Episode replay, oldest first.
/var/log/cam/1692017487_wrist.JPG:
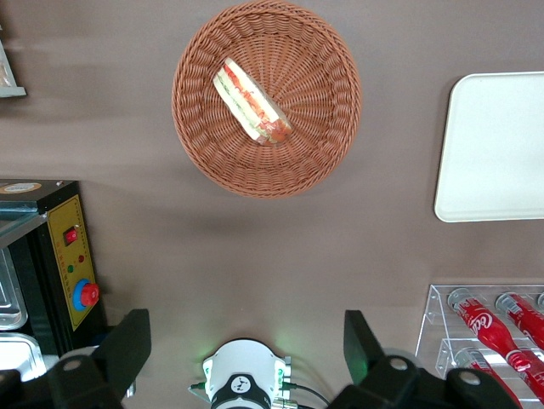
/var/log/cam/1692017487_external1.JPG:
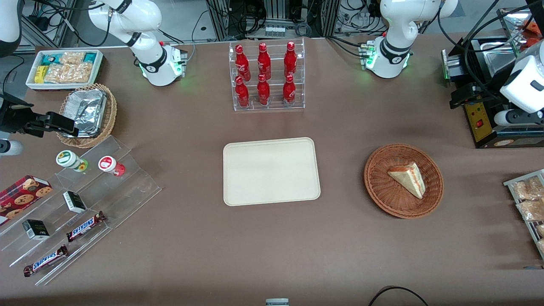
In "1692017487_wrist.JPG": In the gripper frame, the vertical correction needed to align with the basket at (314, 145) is 4 inches up.
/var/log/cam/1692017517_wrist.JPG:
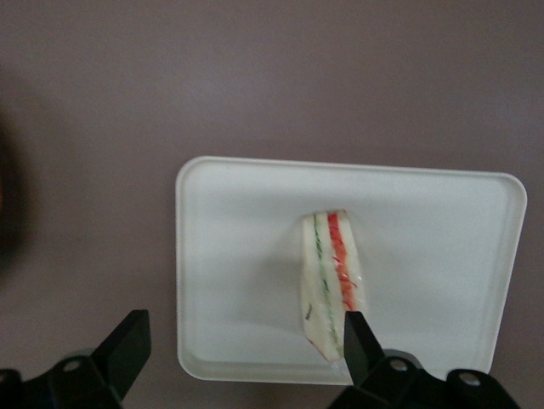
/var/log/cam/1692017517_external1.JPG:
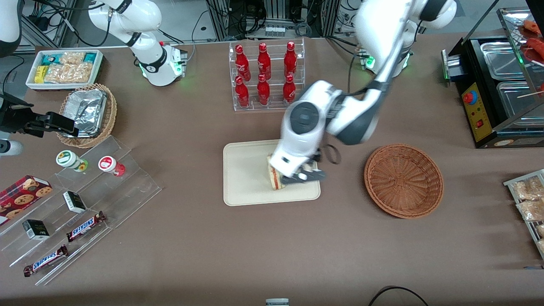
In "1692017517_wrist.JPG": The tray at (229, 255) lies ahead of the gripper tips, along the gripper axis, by 8 inches.
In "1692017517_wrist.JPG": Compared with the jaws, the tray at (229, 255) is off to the left.
